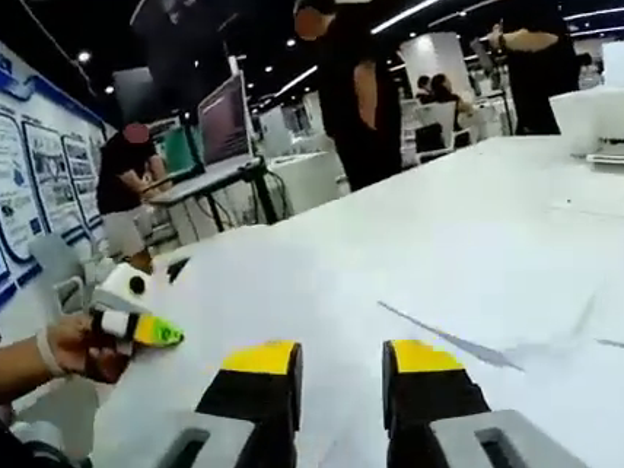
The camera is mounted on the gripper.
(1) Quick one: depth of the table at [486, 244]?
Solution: About 12.8 inches.
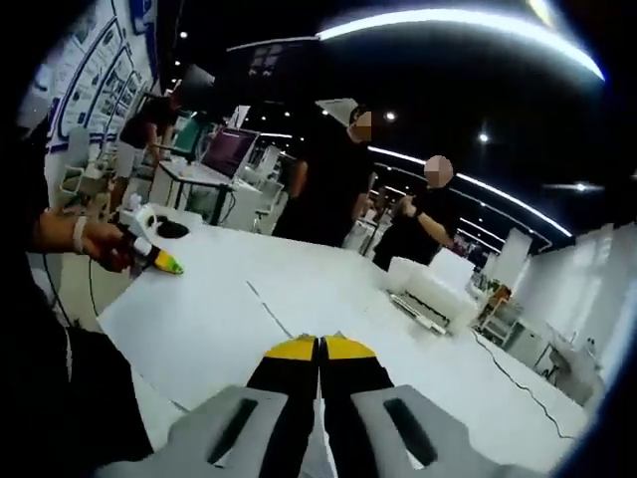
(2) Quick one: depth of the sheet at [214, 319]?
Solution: About 12.1 inches.
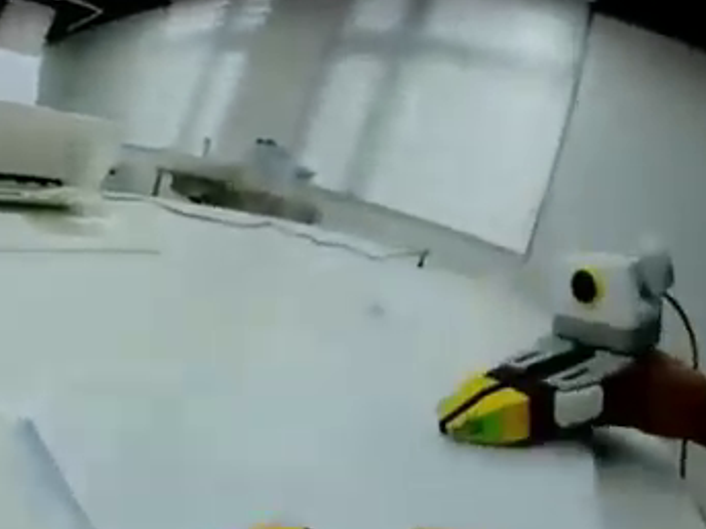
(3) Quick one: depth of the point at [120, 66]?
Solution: About 154.9 inches.
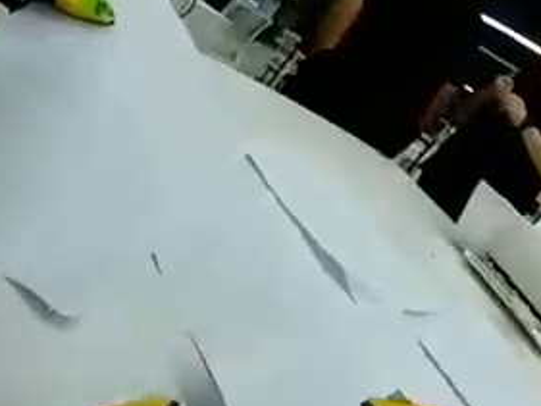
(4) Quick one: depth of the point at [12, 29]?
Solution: About 8.7 inches.
